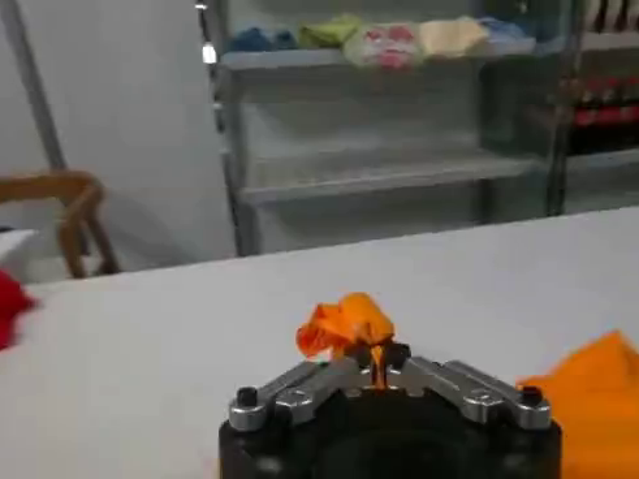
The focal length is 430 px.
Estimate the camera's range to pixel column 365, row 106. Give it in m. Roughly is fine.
Around 1.56 meters
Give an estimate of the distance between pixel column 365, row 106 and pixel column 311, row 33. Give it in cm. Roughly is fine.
Around 46 centimeters
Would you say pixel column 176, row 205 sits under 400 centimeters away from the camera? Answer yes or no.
Yes
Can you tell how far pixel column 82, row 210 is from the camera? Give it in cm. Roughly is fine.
Around 132 centimeters
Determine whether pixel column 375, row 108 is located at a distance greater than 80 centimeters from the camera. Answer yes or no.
Yes
